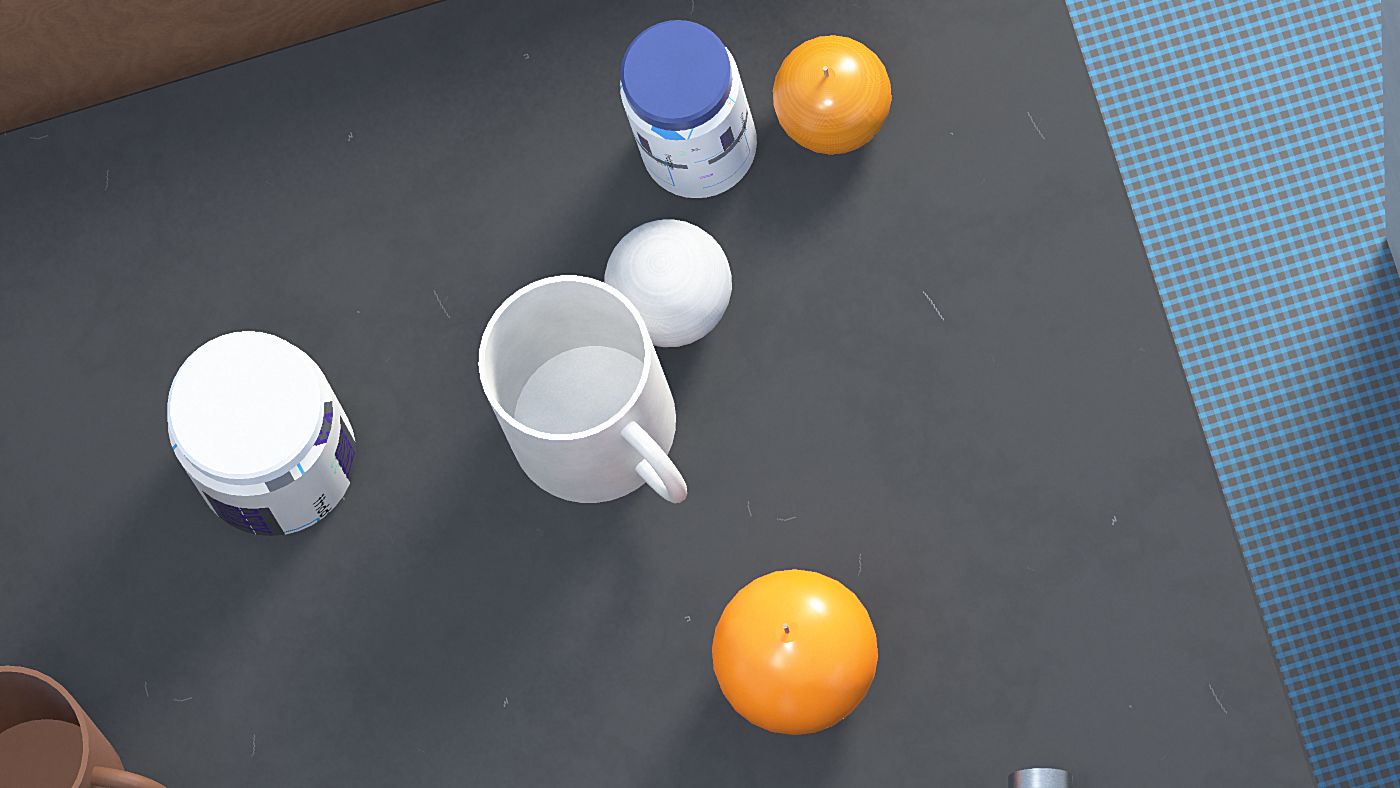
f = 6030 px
- How far from the camera would you say the ball at (x=672, y=280) is (feet)? Roughly is fine.
- 10ft.
- Work out how far the mug at (x=580, y=391) is from the camera's viewpoint. I need it in feet. Roughly is fine.
- 10ft.
- What's the distance between the spot at (x=976, y=765) and the ball at (x=672, y=280) (feet)? Roughly is fine.
- 1ft.
- Less than 4.1ft from the camera: is that where the jar at (x=687, y=109) is?
- No.
- Please tell me the depth of the spot at (x=1018, y=775) as seen from the camera. I need it in feet. Roughly is fine.
- 10ft.
